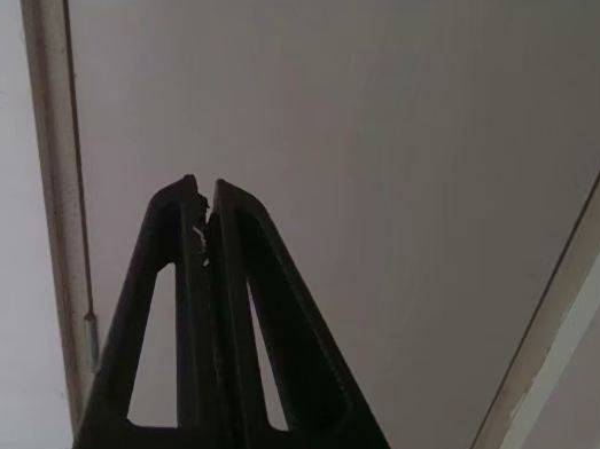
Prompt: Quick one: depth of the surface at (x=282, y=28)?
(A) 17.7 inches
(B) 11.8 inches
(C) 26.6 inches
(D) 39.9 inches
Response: C

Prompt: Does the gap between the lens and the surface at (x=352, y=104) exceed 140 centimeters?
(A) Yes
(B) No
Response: B

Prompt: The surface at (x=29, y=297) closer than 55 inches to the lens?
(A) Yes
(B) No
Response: A

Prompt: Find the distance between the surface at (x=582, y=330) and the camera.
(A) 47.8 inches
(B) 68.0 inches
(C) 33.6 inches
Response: C

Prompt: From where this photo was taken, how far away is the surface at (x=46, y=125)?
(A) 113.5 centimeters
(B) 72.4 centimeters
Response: B

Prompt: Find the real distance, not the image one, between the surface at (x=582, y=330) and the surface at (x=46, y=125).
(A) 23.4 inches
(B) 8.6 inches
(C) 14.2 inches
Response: A

